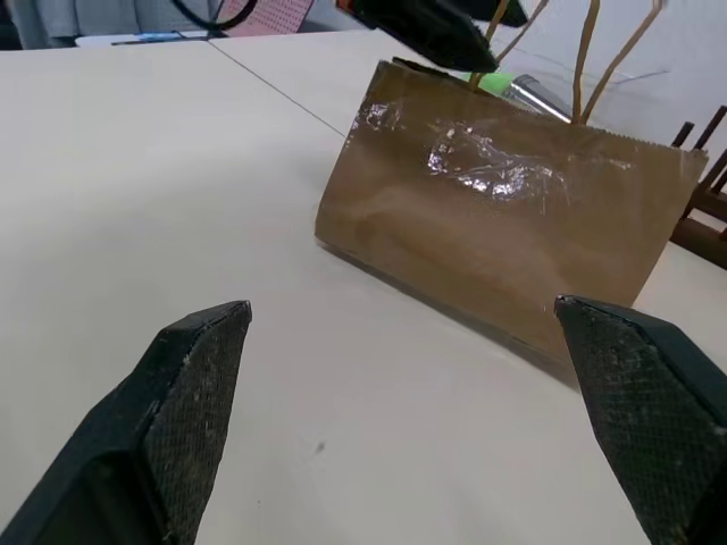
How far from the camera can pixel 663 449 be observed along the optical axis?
0.219 ft

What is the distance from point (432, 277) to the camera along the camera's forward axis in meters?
0.278

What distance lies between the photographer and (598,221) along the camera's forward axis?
0.249 meters

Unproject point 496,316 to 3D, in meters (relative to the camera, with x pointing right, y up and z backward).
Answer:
(0.082, -0.026, -0.264)

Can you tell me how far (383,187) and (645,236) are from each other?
15.2 centimetres

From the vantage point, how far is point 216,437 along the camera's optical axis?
0.081 metres

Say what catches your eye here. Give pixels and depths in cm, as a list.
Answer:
- bag [501,227]: 26.5 cm

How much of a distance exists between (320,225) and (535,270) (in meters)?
0.140

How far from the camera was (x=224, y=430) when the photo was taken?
8.5 centimetres

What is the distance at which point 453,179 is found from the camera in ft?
0.903

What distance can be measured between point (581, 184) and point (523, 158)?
1.40 inches

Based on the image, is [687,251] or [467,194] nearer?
[467,194]

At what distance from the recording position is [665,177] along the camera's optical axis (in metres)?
0.238

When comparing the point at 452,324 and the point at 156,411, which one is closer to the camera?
the point at 156,411

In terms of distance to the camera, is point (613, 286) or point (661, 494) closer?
point (661, 494)

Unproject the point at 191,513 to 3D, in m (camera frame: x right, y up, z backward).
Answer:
(-0.026, -0.038, -0.070)

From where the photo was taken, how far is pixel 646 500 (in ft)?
0.232

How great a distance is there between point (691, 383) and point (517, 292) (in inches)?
7.80
